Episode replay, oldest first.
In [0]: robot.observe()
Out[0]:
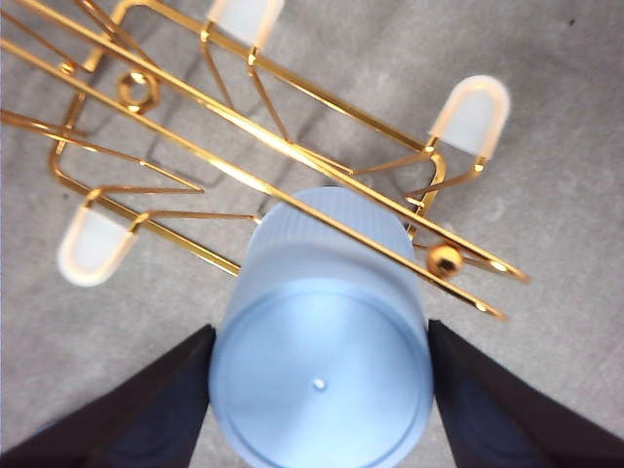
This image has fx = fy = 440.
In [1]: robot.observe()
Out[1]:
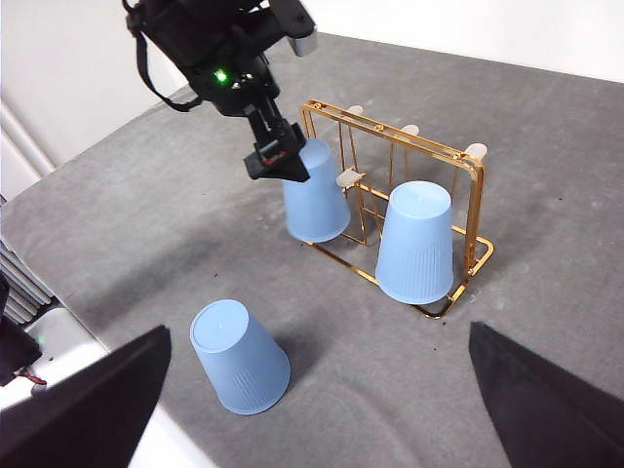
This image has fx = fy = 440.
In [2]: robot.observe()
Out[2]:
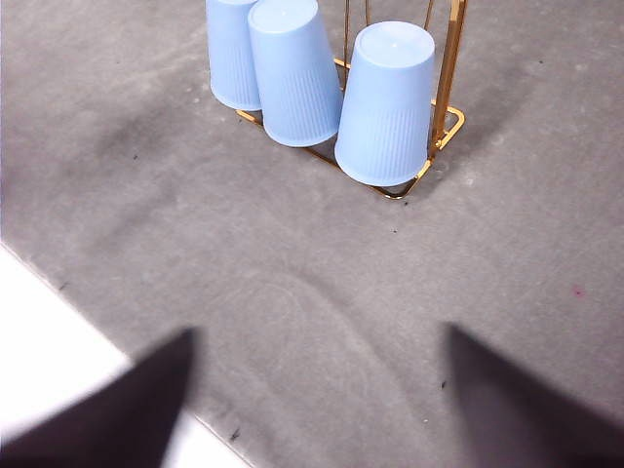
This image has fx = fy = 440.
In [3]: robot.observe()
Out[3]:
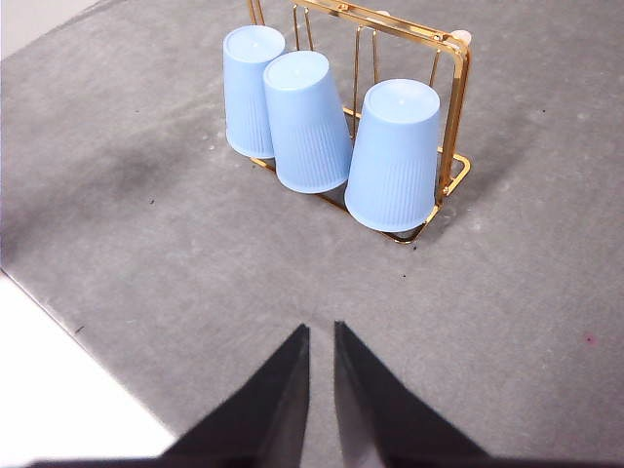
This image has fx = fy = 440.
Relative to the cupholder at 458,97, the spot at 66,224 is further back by 158 mm.
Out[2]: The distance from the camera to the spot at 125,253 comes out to 424 mm.
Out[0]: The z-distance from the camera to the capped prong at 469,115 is 138 mm.
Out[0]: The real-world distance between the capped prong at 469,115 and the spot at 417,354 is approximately 76 mm.
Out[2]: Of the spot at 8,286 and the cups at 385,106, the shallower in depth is the cups at 385,106.
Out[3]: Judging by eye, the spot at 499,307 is 376 mm from the camera.
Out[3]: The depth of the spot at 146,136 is 577 mm.
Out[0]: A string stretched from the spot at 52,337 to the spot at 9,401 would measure 54 mm.
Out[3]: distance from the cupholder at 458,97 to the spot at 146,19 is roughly 638 mm
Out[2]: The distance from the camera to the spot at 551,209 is 391 mm.
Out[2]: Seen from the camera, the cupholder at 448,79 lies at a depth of 361 mm.
